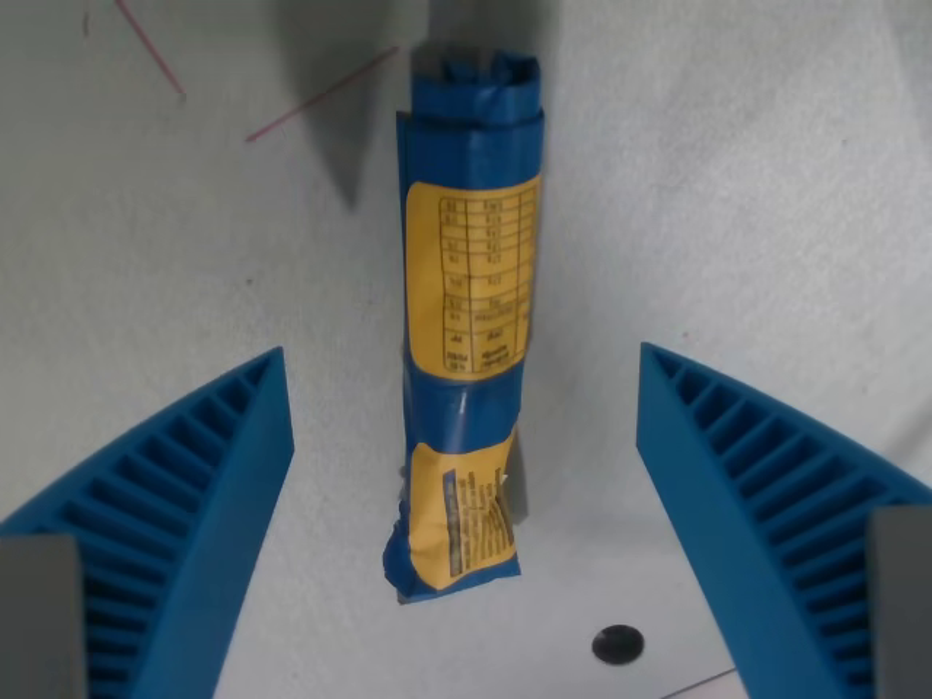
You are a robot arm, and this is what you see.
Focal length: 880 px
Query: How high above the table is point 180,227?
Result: 0.0 inches.
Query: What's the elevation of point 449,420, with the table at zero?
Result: 1.4 inches.
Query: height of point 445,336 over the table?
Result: 1.3 inches.
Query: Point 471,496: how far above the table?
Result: 1.2 inches.
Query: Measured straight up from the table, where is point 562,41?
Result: 0.0 inches.
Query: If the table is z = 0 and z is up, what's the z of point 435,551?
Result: 1.2 inches.
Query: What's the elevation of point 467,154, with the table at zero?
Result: 1.3 inches.
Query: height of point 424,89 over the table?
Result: 0.9 inches.
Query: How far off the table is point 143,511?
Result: 5.4 inches.
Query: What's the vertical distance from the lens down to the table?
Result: 9.0 inches.
